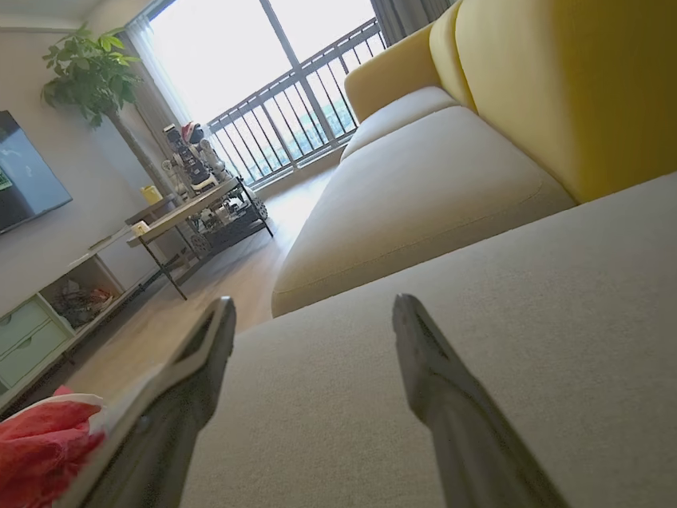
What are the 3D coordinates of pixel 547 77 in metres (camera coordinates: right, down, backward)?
(0.300, -0.255, -0.598)

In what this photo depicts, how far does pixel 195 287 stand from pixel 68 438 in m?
2.135

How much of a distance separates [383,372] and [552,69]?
0.504 m

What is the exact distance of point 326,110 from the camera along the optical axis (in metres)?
4.022

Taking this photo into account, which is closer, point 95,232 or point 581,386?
point 581,386

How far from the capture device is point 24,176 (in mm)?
2520

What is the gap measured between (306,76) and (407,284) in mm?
3892

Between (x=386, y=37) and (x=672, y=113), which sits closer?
(x=672, y=113)

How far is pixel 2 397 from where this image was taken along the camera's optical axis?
5.755 feet

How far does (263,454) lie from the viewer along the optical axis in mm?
320

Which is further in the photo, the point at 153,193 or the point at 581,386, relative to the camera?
the point at 153,193

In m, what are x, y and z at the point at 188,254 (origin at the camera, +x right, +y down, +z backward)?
(-1.313, 0.002, -3.350)

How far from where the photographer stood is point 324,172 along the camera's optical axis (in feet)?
13.006

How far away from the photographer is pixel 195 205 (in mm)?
2292

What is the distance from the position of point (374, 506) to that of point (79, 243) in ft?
10.573

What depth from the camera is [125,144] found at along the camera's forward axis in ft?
11.799

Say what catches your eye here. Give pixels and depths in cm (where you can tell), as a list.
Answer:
- side table (195,218)
- plant (93,73): 306.0 cm
- garment (13,457): 35.5 cm

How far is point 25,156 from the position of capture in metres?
2.570
